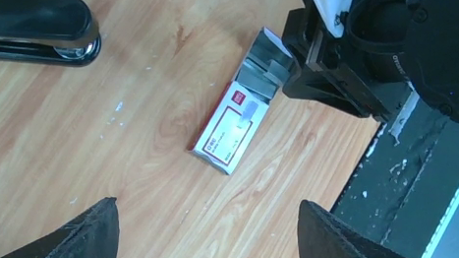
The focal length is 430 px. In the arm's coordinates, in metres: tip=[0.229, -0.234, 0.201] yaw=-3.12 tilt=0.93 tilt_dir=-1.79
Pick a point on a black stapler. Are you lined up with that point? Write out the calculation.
Black stapler: at (33, 27)
Going straight down, the gripper lands at: (132, 180)
Error right in the picture ≈ -0.068 m
Error up in the picture ≈ 0.093 m
Picture right, in the arm's axes = (cos(yaw), sin(yaw)) = (cos(-3.12), sin(-3.12)) = (-1.000, -0.022)
Picture up, in the arm's axes = (-sin(yaw), cos(yaw)) = (0.022, -1.000)
Move = error right × picture right + error up × picture up = -0.068 × (-1.000, -0.022) + 0.093 × (0.022, -1.000) = (0.070, -0.092) m
New position = tip + move = (0.229, -0.234) + (0.070, -0.092) = (0.299, -0.326) m
Distance to move = √(0.070² + (-0.092)²) = 0.116 m
Lined up (within 0.02 m)? 0.116 ≥ 0.02, so no
